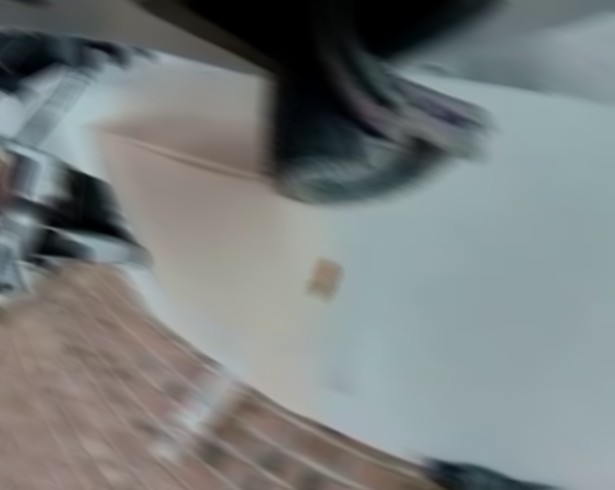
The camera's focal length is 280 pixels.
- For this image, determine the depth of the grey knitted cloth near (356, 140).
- 69 millimeters
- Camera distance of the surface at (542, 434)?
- 236 millimeters
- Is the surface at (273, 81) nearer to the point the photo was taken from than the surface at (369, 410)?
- yes
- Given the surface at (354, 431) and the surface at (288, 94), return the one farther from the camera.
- the surface at (354, 431)
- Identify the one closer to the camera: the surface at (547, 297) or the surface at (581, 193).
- the surface at (581, 193)
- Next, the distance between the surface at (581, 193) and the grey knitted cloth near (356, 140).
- 141 millimeters
